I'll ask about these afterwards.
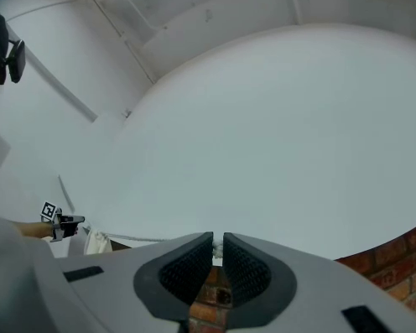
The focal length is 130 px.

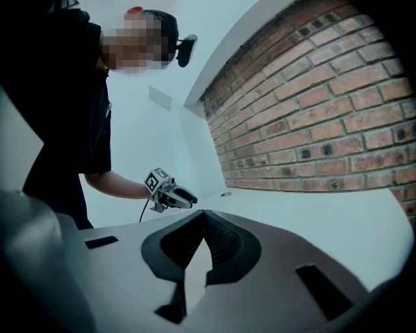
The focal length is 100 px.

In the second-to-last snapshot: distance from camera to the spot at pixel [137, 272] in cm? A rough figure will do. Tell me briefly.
Looks like 5 cm.
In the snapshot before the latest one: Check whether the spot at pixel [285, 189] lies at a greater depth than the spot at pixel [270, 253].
Yes.
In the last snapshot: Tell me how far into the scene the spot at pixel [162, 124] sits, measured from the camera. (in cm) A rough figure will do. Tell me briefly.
Close to 70 cm.
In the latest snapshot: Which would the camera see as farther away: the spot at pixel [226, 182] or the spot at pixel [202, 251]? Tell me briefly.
the spot at pixel [226, 182]
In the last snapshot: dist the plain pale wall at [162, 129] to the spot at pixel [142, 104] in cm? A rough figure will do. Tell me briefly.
I'd say 30 cm.
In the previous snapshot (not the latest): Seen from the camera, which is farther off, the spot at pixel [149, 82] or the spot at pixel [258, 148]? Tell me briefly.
My answer is the spot at pixel [149, 82].
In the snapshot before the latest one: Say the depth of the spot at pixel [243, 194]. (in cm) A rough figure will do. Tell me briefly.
Roughly 21 cm.
